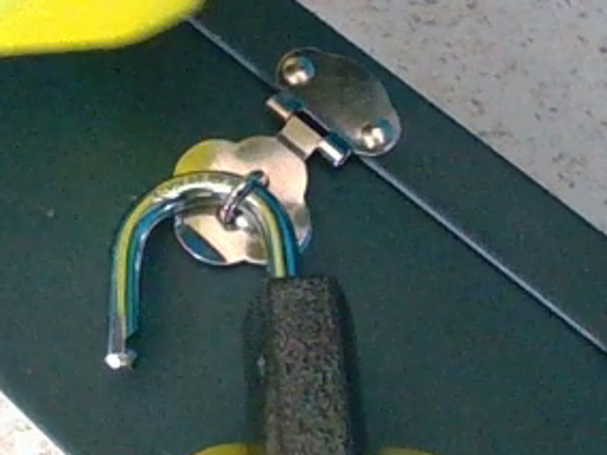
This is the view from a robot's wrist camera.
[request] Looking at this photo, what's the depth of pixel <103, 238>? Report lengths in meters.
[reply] 0.125
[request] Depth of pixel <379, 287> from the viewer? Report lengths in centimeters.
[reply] 12.3
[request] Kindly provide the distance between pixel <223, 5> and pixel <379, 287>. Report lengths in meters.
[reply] 0.054
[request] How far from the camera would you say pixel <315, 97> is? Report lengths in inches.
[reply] 5.2
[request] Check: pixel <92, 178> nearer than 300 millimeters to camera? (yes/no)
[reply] Yes.
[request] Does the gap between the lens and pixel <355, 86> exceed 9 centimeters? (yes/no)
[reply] Yes.
